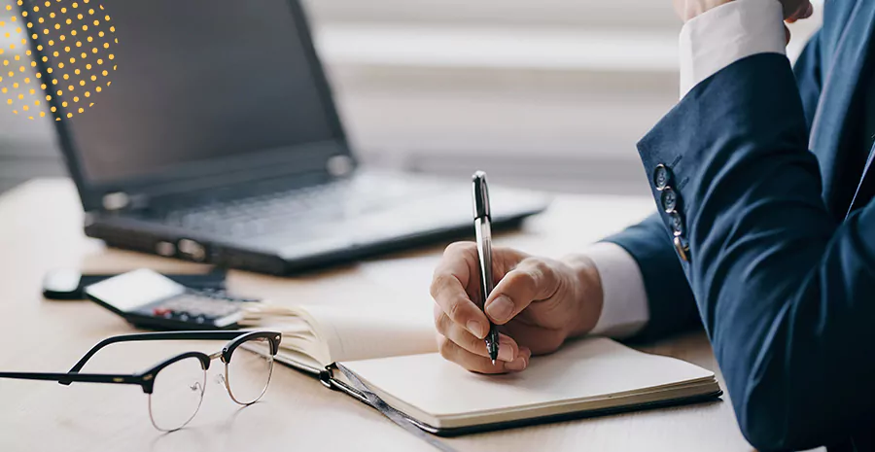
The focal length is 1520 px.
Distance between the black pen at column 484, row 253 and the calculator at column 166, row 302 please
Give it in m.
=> Roughly 0.273m.
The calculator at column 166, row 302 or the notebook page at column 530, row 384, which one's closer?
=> The notebook page, it seems.
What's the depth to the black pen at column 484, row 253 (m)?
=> 1.032m from the camera.
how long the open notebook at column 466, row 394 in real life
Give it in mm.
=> 314mm, roughly.
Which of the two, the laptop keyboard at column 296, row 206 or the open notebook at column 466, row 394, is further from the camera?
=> The more distant is the laptop keyboard.
